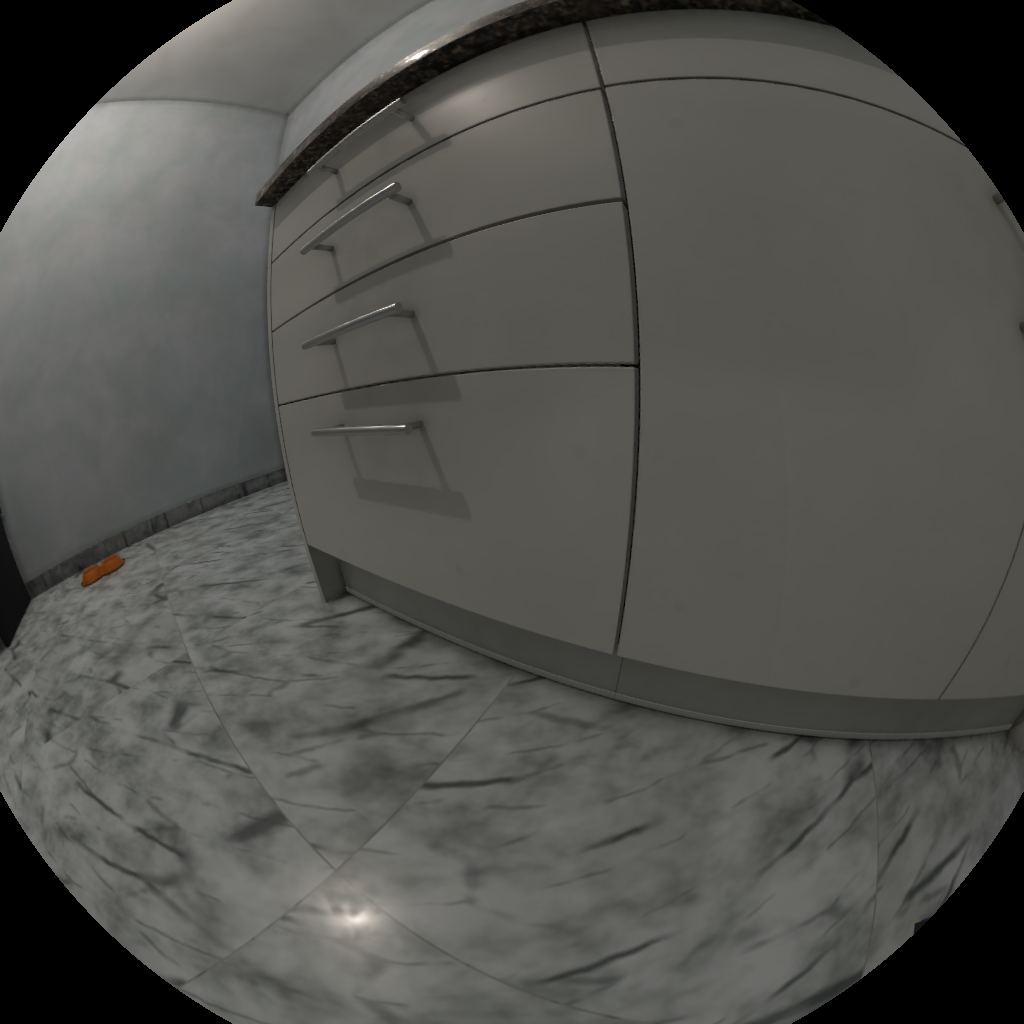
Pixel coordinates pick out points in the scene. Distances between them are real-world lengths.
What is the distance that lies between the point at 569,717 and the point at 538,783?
114mm

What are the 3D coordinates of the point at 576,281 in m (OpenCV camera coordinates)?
(0.052, -0.187, 0.240)

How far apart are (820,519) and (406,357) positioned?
429mm

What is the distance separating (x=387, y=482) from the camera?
437mm

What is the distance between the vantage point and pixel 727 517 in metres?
0.246

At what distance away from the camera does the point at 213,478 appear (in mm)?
1436

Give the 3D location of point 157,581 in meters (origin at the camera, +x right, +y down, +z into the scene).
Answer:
(-1.205, 0.236, 0.742)

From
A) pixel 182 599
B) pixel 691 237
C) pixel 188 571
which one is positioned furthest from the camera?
pixel 188 571

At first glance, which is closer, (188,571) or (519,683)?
(519,683)

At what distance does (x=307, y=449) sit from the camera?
0.526 meters

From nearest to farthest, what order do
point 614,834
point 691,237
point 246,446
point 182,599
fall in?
point 691,237 < point 614,834 < point 182,599 < point 246,446

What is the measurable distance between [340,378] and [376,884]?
2.051 ft

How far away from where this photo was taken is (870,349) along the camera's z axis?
139 millimetres

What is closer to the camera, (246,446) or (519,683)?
(519,683)

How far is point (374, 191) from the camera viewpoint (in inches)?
11.36

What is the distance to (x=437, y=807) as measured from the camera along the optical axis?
0.304 m

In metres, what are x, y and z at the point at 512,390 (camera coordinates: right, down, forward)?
(0.000, -0.110, 0.305)

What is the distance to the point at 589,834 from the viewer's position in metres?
0.264

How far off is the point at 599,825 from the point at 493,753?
167mm

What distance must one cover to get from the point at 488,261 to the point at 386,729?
22.91 inches

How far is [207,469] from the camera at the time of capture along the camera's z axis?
1.395 meters

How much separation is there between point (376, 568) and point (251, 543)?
2.867 ft
